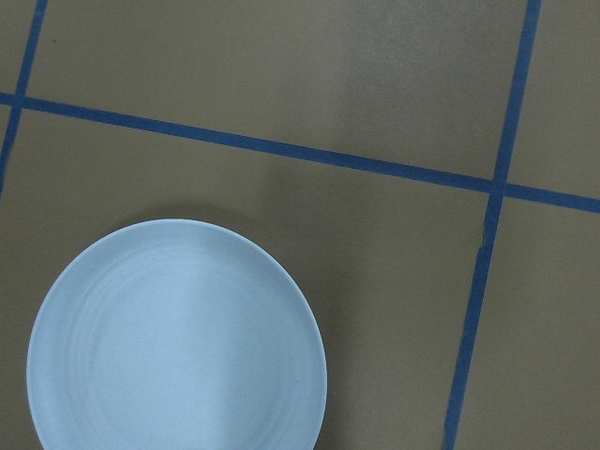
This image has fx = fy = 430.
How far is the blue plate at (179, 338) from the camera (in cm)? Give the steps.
Real size ~ 22.2 cm
Edges: (31, 334), (320, 334)
Size in pixels = 320 - 31 = 289 px
Distance = focal length * real size / size in pixels = 430 * 22.2 / 289 = 33.0 cm
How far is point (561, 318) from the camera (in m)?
0.317
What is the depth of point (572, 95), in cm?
32.4
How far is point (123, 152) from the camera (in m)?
0.357
